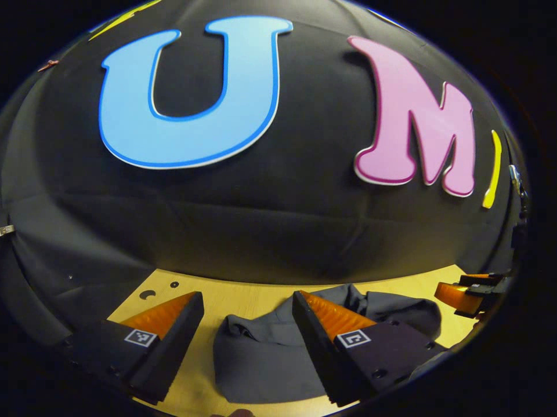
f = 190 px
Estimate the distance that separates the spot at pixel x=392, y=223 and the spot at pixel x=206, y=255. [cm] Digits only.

35.7

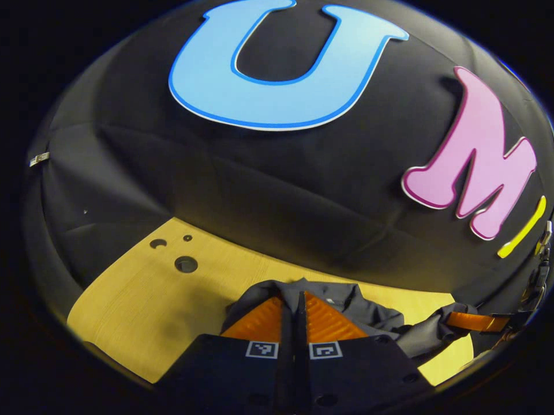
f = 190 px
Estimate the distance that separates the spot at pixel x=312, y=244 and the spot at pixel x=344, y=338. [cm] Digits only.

29.0

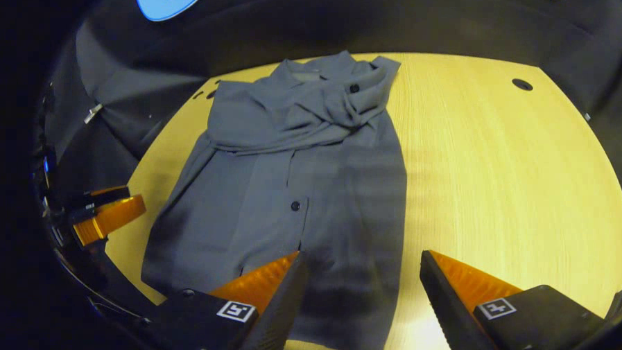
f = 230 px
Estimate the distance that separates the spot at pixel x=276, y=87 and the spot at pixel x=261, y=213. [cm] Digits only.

36.3

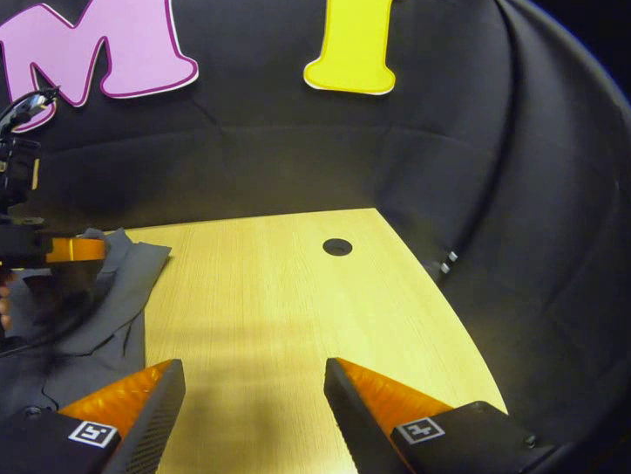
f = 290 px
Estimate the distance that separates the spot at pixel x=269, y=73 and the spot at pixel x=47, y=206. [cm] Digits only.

53.9

